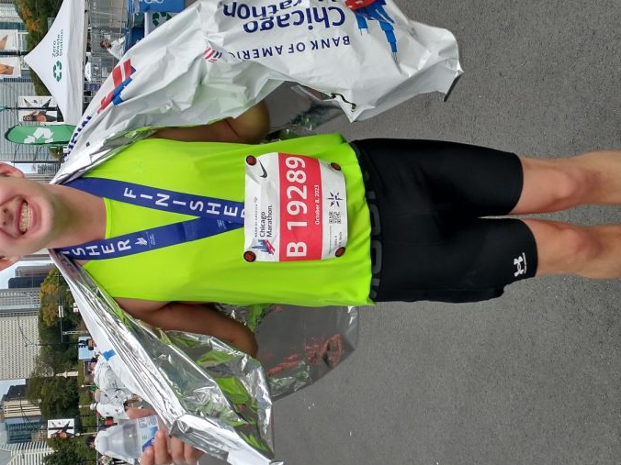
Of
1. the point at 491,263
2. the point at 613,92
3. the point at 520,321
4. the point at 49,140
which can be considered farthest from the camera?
the point at 49,140

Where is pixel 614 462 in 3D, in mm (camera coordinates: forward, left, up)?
(3408, -1474, -1118)

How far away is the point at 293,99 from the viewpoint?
3.51 metres

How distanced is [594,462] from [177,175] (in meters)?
2.51

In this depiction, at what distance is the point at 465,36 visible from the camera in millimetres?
4848

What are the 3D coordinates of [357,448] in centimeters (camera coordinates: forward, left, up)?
(606, -41, -183)

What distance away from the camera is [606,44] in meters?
3.55

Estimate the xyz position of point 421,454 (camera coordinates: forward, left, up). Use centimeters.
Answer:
(511, -80, -160)

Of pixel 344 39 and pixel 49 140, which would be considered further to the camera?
pixel 49 140

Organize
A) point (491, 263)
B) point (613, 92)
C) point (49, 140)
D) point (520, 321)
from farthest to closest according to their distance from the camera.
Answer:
point (49, 140) > point (520, 321) > point (613, 92) > point (491, 263)

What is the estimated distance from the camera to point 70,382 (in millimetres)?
48457

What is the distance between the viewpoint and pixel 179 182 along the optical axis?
272 centimetres

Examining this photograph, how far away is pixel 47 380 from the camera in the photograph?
1959 inches

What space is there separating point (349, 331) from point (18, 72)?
45.7m

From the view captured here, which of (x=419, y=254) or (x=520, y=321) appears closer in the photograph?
(x=419, y=254)

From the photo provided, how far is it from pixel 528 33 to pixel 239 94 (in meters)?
2.02

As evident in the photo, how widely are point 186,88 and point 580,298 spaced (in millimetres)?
2354

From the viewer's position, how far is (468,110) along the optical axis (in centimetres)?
479

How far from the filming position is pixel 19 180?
107 inches

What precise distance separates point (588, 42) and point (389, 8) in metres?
1.24

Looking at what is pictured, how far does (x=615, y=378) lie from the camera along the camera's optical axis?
3.46m

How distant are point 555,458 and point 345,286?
6.05ft
